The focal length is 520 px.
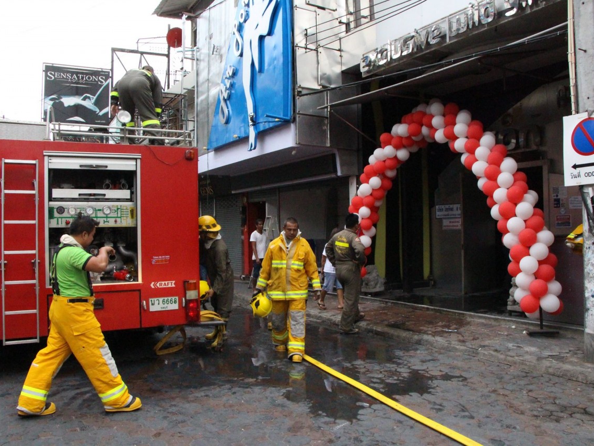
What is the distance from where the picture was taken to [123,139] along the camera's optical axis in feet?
21.3

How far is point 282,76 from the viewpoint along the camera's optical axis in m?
10.5

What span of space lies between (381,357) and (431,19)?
5.62m

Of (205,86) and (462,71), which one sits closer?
(462,71)

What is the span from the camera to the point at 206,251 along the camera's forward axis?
705 cm

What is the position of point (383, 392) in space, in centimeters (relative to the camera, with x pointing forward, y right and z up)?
(512, 85, -167)

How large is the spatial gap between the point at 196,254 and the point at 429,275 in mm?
7035

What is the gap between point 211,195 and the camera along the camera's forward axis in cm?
1811

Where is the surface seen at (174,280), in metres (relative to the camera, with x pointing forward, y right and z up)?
(6.17, -1.45, -0.68)

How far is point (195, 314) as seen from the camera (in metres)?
6.20

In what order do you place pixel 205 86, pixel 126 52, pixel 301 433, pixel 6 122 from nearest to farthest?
pixel 301 433 → pixel 6 122 → pixel 205 86 → pixel 126 52

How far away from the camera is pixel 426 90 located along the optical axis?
407 inches

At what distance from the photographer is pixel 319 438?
3988 mm

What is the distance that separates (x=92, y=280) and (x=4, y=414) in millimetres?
1717

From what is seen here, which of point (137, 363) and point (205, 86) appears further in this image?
point (205, 86)

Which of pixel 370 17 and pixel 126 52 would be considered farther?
pixel 126 52

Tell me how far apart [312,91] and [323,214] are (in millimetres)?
3400

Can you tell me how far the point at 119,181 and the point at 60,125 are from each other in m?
0.92

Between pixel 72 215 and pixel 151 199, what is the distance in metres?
0.90

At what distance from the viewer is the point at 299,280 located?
259 inches

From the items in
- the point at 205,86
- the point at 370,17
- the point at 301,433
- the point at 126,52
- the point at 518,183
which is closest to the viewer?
the point at 301,433

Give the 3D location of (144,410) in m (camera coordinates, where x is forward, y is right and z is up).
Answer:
(4.65, -1.36, -1.67)

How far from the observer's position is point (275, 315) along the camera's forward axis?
677 centimetres
